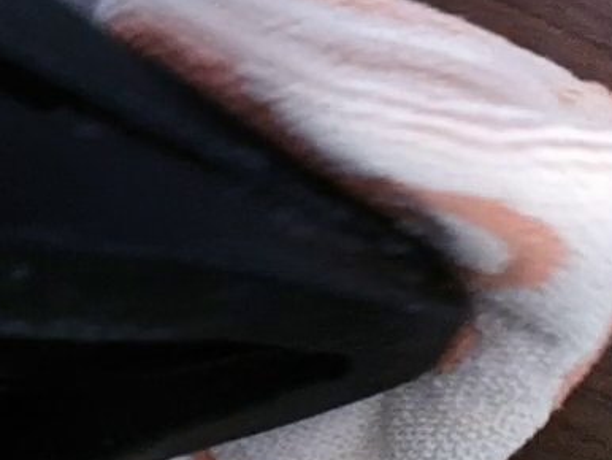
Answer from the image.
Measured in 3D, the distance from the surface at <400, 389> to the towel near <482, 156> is 37 mm.
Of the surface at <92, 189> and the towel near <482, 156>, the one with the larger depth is the towel near <482, 156>.
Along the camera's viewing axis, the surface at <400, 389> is 79 mm out.
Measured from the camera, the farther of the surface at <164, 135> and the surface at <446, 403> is the surface at <446, 403>.
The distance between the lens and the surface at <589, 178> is 66 mm.
